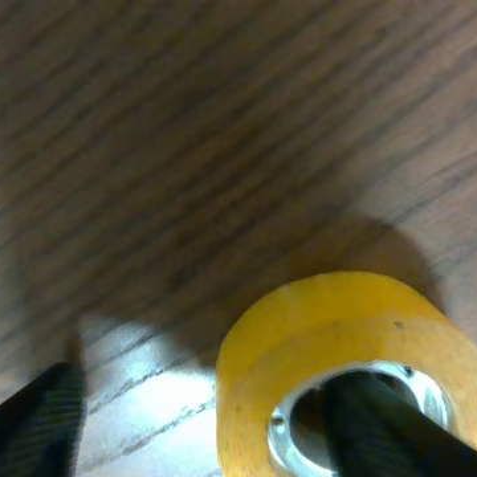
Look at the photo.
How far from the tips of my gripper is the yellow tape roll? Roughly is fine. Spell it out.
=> four centimetres
